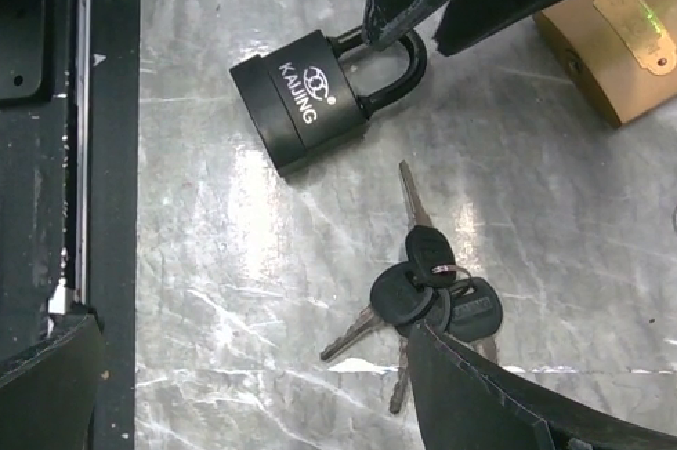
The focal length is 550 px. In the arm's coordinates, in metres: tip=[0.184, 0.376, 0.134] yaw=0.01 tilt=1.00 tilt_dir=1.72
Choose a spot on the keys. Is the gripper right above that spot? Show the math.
Keys: at (428, 300)
Where the gripper would land: (315, 337)
Error right in the picture: about 0.053 m
Error up in the picture: about 0.016 m
Picture right, in the arm's axes = (cos(yaw), sin(yaw)) = (cos(0.01), sin(0.01)) = (1.000, 0.010)
Picture up, in the arm's axes = (-sin(yaw), cos(yaw)) = (-0.010, 1.000)
Move = error right * picture right + error up * picture up = 0.053 * (1.000, 0.010) + 0.016 * (-0.010, 1.000) = (0.053, 0.017) m
Goal = tip + move = (0.184, 0.376) + (0.053, 0.017) = (0.237, 0.393) m
Distance to move = sqrt(0.053^2 + 0.017^2) = 0.056 m
Lined up (within 0.02 m)? 0.056 >= 0.02, so no
